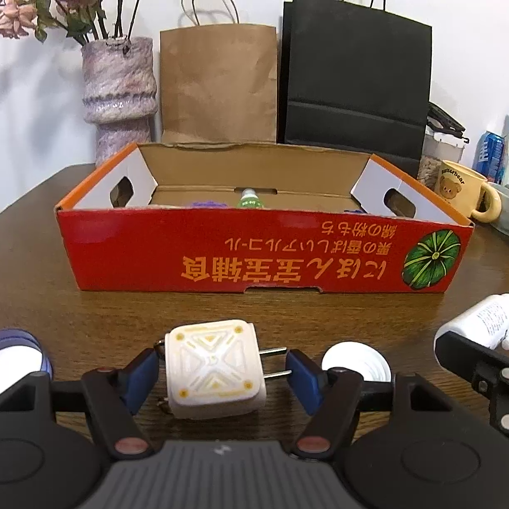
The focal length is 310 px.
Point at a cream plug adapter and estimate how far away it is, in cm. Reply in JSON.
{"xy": [213, 369], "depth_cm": 12.8}
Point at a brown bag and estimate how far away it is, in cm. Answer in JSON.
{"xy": [220, 84], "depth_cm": 44.8}
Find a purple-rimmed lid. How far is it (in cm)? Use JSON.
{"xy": [1, 371], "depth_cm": 15.4}
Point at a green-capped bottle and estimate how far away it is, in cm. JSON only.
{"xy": [249, 198], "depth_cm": 32.1}
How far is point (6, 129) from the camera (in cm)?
54.3
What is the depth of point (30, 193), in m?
0.44
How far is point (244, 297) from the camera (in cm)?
22.9
